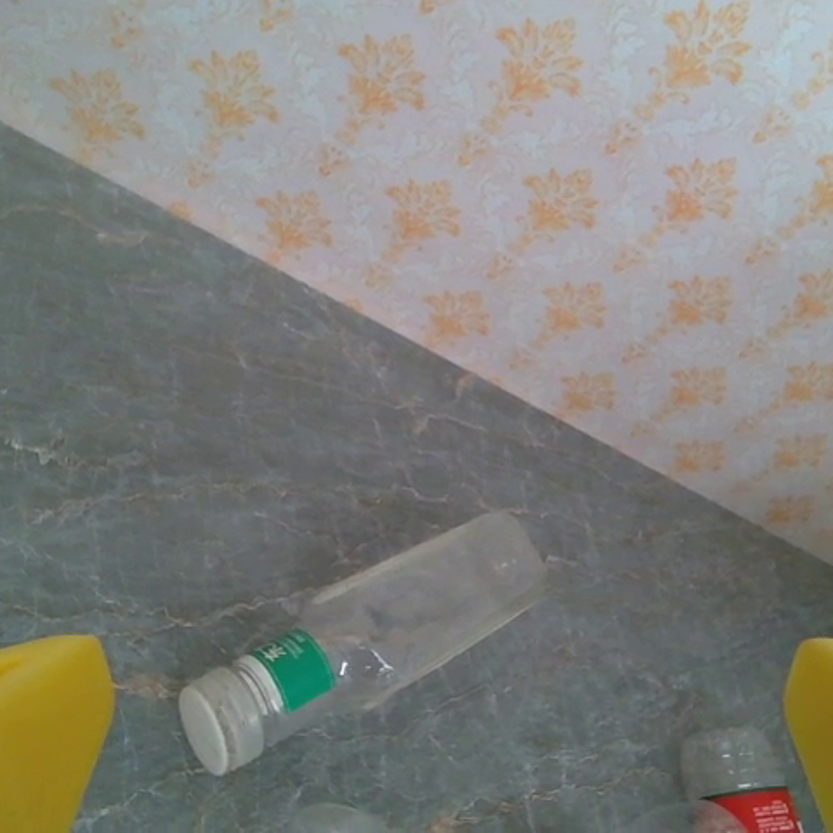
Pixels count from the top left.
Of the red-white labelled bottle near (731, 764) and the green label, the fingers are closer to the green label.
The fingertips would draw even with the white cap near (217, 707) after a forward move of 12.6 centimeters.
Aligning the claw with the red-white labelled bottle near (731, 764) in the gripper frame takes 18.1 centimeters right and 31.4 centimeters down.
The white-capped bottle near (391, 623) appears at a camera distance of 33.0 centimeters.
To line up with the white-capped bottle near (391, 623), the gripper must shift left.
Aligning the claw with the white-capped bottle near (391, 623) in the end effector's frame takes 2.7 centimeters left and 16.1 centimeters down.
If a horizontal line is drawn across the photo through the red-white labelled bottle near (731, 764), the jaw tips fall above it.
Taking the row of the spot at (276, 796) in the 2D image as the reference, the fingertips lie above it.
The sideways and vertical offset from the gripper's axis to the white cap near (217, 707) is 9.3 centimeters left and 15.3 centimeters down.
